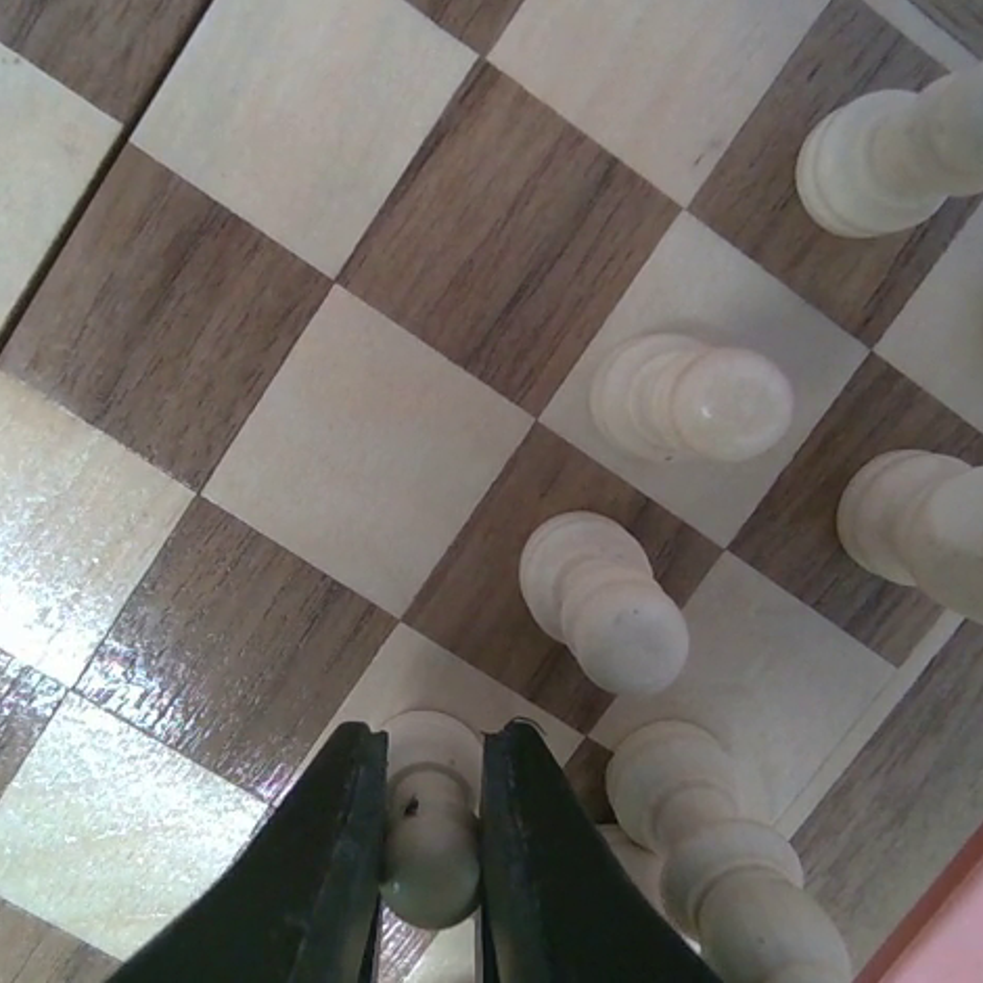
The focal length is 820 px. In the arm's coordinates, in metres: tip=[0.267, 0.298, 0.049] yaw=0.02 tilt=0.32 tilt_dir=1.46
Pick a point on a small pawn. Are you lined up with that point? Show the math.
Small pawn: at (887, 155)
Where the gripper would land: (441, 770)
Gap right in the image ~ 0.045 m
Gap up in the image ~ 0.068 m
Image right, in the arm's axes = (cos(yaw), sin(yaw)) = (cos(0.02), sin(0.02)) = (1.000, 0.020)
Image up, in the arm's axes = (-sin(yaw), cos(yaw)) = (-0.020, 1.000)
Move = gap right * image right + gap up * image up = 0.045 * (1.000, 0.020) + 0.068 * (-0.020, 1.000) = (0.044, 0.069) m
New position = tip + move = (0.267, 0.298) + (0.044, 0.069) = (0.311, 0.367) m
Distance to move = sqrt(0.044**2 + 0.069**2) = 0.082 m
Lined up (within 0.02 m)? 0.082 >= 0.02, so no
